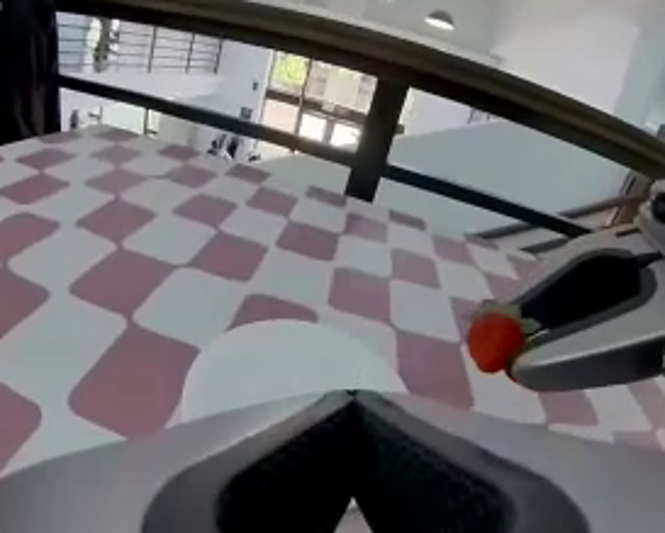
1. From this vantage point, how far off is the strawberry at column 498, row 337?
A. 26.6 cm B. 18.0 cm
B
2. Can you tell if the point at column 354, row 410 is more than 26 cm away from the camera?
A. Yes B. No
B
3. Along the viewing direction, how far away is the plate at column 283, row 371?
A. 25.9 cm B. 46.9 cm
A
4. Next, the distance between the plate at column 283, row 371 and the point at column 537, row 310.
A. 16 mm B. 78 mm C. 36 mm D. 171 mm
D
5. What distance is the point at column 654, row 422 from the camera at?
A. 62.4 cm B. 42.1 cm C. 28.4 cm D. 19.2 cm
C
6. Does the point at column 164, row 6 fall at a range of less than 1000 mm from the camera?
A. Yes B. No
A
